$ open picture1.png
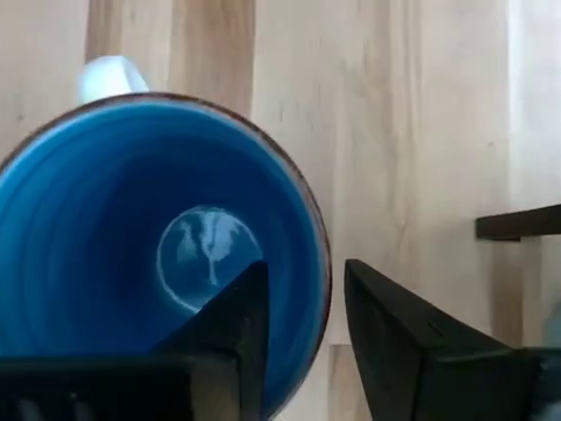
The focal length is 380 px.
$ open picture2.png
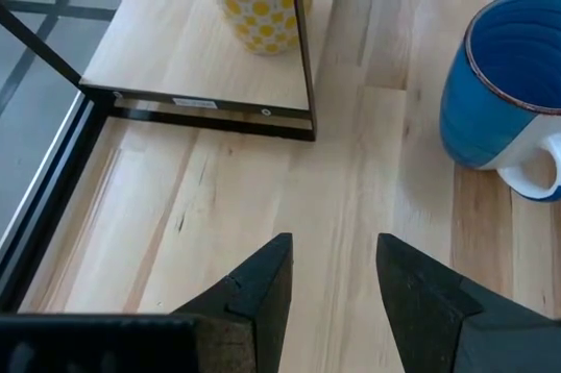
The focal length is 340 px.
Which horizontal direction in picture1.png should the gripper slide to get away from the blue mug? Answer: right
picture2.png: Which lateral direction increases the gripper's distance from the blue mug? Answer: left
